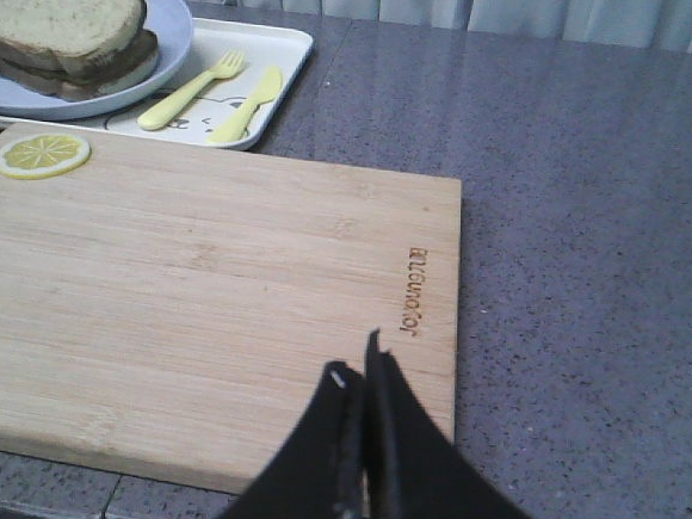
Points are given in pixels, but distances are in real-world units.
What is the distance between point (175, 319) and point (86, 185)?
14.0 cm

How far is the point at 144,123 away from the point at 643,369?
0.38m

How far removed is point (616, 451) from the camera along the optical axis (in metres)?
0.27

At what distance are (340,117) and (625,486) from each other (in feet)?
1.17

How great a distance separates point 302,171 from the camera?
0.40m

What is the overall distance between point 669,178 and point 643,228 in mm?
84

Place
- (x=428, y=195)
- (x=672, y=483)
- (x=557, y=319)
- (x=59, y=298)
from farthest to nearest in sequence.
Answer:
(x=428, y=195) > (x=557, y=319) > (x=59, y=298) > (x=672, y=483)

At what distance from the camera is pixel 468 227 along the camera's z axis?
0.39 meters

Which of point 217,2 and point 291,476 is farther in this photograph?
point 217,2

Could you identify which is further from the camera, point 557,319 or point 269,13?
point 269,13

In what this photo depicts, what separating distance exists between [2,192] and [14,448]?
183mm

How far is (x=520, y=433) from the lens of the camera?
0.888 ft

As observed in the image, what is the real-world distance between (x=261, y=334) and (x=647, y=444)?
0.18 m

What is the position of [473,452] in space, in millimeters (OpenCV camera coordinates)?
(56, 85, 262)

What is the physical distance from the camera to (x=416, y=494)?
0.07 metres

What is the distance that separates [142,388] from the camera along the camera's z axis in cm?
26.0

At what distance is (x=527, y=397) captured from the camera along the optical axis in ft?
0.94

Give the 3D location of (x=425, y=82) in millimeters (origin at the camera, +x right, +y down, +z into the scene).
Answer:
(79, -175, 579)

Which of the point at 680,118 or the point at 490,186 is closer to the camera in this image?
the point at 490,186

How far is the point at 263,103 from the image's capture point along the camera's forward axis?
50.5 centimetres

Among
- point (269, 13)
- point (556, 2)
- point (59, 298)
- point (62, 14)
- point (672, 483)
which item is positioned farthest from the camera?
point (269, 13)

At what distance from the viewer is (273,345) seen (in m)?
0.28

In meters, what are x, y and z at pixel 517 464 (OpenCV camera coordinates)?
(0.074, 0.089, 0.259)
